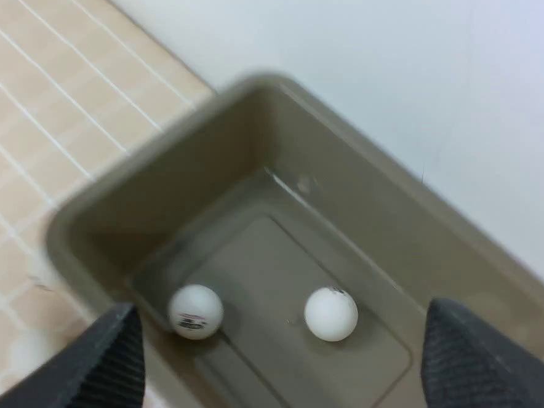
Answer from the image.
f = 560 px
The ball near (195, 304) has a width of 40 millimeters.
